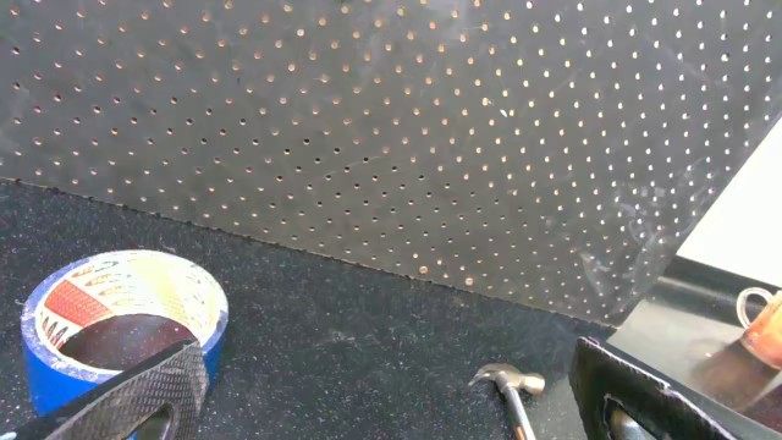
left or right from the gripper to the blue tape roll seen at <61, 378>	left
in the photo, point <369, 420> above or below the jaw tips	below
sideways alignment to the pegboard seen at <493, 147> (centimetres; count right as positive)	+8.4
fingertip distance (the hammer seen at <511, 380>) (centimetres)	24.8
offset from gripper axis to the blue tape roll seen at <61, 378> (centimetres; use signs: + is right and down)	(-14.1, +6.4)
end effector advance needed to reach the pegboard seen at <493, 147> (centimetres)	26.0
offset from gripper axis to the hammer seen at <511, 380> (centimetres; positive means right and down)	(+9.2, +18.0)
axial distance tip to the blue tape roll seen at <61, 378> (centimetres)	4.2
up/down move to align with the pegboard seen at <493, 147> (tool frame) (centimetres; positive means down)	+3.1
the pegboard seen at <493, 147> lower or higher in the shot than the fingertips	higher
